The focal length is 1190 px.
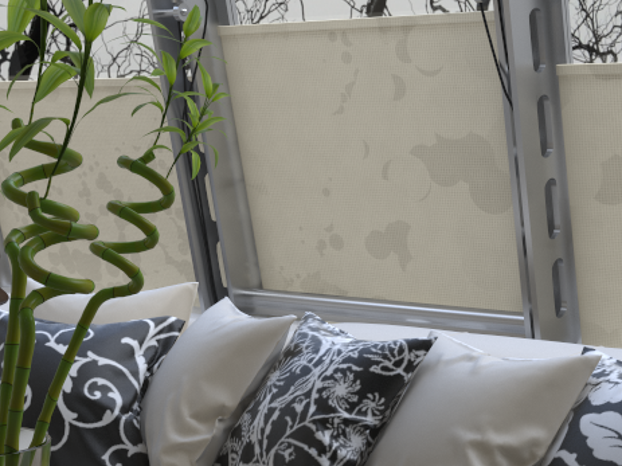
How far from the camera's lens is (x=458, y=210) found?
4434mm

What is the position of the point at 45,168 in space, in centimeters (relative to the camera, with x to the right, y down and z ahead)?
(-39, -10, 180)

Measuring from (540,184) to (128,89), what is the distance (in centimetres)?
202

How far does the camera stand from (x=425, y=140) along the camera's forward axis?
174 inches

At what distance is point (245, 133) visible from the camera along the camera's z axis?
4921 millimetres

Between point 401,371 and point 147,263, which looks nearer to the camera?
point 401,371

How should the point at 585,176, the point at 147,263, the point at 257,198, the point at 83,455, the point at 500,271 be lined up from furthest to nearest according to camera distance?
the point at 147,263 → the point at 257,198 → the point at 500,271 → the point at 585,176 → the point at 83,455

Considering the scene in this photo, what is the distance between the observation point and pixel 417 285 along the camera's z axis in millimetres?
4653

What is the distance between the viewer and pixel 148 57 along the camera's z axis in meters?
5.20

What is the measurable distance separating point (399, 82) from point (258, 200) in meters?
0.90

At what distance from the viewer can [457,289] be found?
14.9ft

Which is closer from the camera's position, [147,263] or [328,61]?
[328,61]

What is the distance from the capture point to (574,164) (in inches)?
161

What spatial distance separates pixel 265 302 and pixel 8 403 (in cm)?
332

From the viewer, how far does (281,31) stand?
4.64 metres

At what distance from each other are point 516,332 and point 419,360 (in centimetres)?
151

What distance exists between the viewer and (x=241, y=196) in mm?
5044

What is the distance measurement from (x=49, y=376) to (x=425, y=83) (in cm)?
180

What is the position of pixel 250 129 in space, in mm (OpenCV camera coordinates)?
(-244, -422, 4898)

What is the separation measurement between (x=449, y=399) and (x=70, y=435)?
1.09 meters

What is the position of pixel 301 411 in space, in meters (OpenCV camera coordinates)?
(-0.02, 0.44, 2.92)

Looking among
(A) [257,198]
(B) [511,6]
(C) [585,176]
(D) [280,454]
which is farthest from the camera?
(A) [257,198]

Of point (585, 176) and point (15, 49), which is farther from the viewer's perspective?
point (15, 49)
